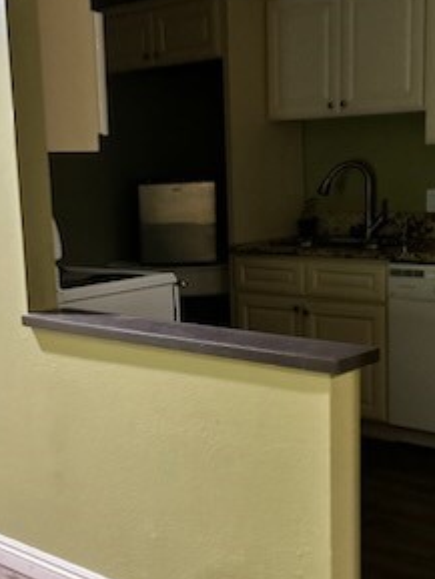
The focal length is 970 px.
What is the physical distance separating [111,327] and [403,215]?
2.51m

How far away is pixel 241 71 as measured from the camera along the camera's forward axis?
4.81 metres

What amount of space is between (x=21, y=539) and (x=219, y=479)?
96 centimetres

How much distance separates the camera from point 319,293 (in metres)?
4.50

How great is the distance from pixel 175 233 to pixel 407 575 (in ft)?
7.80

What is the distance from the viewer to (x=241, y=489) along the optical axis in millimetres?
2404

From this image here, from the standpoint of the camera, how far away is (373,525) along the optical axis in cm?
341

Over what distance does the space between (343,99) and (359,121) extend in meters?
0.30

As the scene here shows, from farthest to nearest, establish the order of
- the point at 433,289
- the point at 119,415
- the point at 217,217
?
1. the point at 217,217
2. the point at 433,289
3. the point at 119,415

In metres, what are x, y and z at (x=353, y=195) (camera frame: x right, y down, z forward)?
(0.69, -0.47, 5.00)

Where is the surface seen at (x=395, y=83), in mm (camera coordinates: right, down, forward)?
(796, -918, 4431)

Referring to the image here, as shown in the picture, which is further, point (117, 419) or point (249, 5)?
point (249, 5)

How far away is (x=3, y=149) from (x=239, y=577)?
1.40m

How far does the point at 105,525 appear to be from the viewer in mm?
2789

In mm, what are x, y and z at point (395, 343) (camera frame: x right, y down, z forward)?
(777, 239, 4238)

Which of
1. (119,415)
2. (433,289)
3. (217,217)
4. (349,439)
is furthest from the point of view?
(217,217)

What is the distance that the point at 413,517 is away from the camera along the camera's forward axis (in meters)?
3.47

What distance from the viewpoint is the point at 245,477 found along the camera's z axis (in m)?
2.39

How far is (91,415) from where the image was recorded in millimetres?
2781

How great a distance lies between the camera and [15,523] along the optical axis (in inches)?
122

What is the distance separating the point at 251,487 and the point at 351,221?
2833 mm

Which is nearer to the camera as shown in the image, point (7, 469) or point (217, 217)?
point (7, 469)

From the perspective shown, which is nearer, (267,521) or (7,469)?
(267,521)
